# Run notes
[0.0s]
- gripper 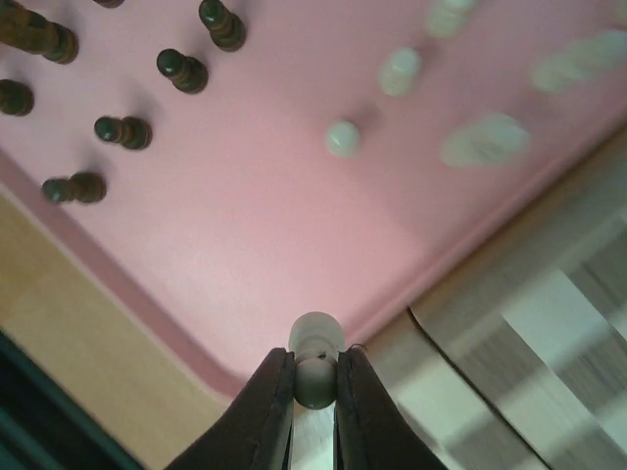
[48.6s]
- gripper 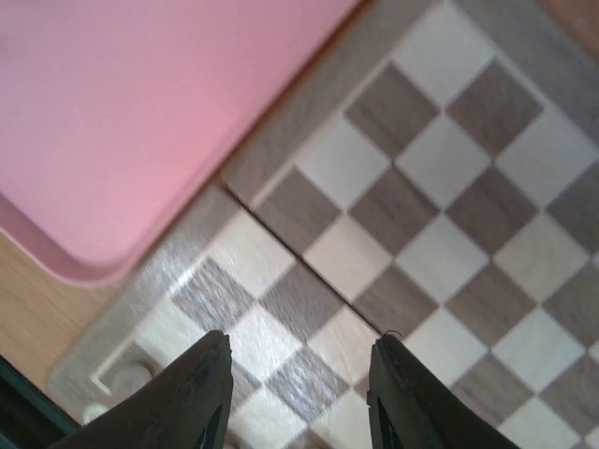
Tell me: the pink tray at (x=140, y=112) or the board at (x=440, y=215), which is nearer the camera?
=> The board.
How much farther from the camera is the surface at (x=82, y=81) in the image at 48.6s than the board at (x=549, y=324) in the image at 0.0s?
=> 0.030 meters.
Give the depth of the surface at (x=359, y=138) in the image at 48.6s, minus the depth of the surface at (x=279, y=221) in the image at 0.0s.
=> -0.024 meters.
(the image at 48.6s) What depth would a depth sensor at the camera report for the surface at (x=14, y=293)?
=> 0.209 meters.
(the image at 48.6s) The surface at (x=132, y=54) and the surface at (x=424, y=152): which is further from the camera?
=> The surface at (x=132, y=54).
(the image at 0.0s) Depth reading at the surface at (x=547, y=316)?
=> 0.158 meters.
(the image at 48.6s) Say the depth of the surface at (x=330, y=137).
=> 0.161 meters.
